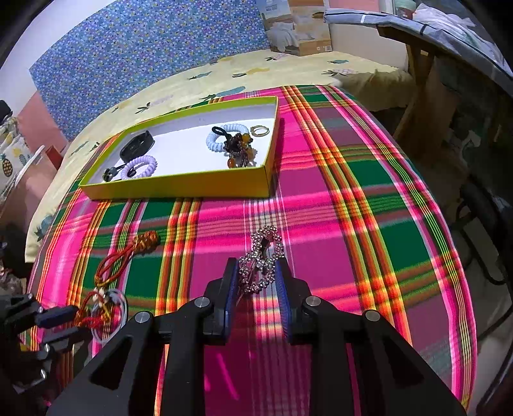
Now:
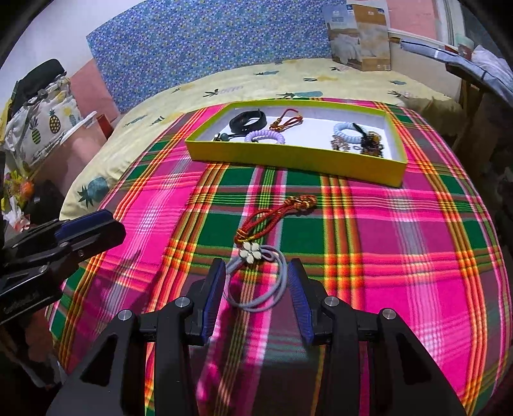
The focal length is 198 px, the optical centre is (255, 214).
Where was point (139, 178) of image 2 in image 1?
[59, 223]
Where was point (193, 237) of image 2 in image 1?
[80, 281]
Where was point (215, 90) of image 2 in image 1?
[147, 104]
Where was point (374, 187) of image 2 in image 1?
[233, 205]
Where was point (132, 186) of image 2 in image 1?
[55, 231]
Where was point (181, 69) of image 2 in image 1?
[119, 86]
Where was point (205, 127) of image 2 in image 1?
[97, 166]
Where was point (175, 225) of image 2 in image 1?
[72, 270]
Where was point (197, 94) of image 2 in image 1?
[131, 111]
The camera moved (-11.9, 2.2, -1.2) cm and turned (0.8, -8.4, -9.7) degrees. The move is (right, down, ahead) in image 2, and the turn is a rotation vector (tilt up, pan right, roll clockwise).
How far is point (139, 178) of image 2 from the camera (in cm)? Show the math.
Same point in image 1: (59, 223)
Lens distortion: too large to triangulate
Depth: about 27.8 cm
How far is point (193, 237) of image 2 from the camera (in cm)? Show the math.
Same point in image 1: (80, 281)
Lens distortion: too large to triangulate
Depth: about 18.0 cm
